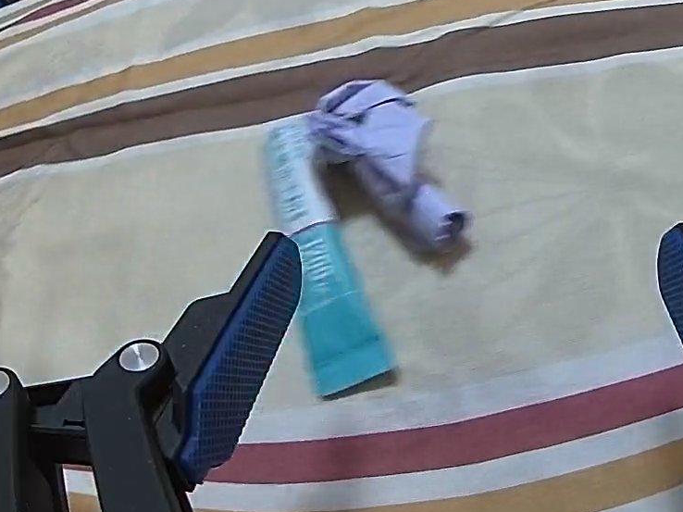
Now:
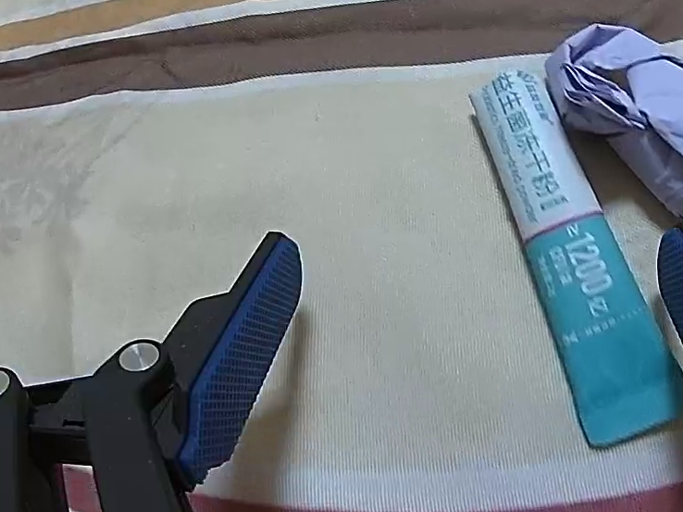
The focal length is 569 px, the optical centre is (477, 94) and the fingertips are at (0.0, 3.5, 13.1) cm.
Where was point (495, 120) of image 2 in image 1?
[267, 161]
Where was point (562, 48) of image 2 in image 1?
[320, 103]
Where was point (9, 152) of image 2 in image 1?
out of view
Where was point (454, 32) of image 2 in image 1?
[261, 101]
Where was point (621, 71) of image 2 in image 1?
[361, 114]
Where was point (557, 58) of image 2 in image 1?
[315, 111]
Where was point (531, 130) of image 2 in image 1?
[289, 165]
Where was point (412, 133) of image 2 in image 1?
[221, 177]
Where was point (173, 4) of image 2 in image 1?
[76, 98]
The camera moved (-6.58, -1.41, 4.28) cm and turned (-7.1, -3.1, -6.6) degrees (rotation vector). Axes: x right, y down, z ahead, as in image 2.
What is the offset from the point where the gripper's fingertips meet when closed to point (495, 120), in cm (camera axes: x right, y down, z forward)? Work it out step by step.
Match in image 1: (267, 161)
Lens distortion: small
Without the rotation = (267, 161) rotated by (7.1, 3.1, 6.6) degrees = (300, 68)
Shift in x = 300 - 495 = -195 px
Pixels from centre = 300 - 477 = -177 px
Depth = (focal length · move right - pixels from centre · move ahead) / shift = (569 · (-6.58) - (-177) · 4.28) / (-195) = (-3744.02 - (-757.56)) / (-195) = -2986.46 / (-195) = 15.3 cm
Right of the camera = (x - centre x) · depth / focal length = (495 - 477) · 15.3 / 569 = 0.5 cm
Down from the camera = (y - centre y) · depth / focal length = (120 - 94) · 15.3 / 569 = 0.7 cm
Offset = (right, down, depth) - fingertips = (0.5, 0.7, 15.3) - (0.0, 3.5, 13.1) = (0.5, -2.8, 2.2) cm
Would the fingertips close on that exact spot? no
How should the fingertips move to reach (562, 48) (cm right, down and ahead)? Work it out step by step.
Match in image 1: (320, 103)
Lens distortion: small
Without the rotation = (320, 103) rotated by (7.1, 3.1, 6.6) degrees = (356, 16)
Shift in x = 356 - 562 = -206 px
Pixels from centre = 356 - 477 = -121 px
Depth = (focal length · move right - pixels from centre · move ahead) / shift = (569 · (-6.58) - (-121) · 4.28) / (-206) = (-3744.02 - (-517.88)) / (-206) = -3226.14 / (-206) = 15.7 cm
Right of the camera = (x - centre x) · depth / focal length = (562 - 477) · 15.7 / 569 = 2.3 cm
Down from the camera = (y - centre y) · depth / focal length = (48 - 94) · 15.7 / 569 = -1.3 cm
Offset = (right, down, depth) - fingertips = (2.3, -1.3, 15.7) - (0.0, 3.5, 13.1) = (2.3, -4.8, 2.6) cm
Would the fingertips close on that exact spot? no
